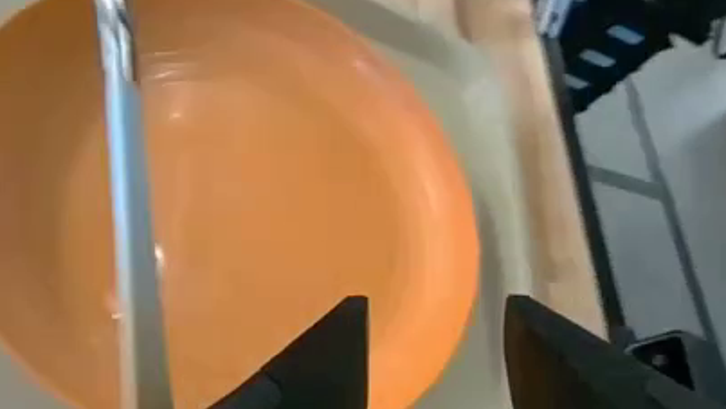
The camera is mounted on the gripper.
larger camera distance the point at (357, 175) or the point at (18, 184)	the point at (357, 175)
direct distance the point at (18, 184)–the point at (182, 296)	8.1cm
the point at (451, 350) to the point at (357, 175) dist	11.2cm
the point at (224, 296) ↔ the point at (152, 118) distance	9.8cm
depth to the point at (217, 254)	27.9cm
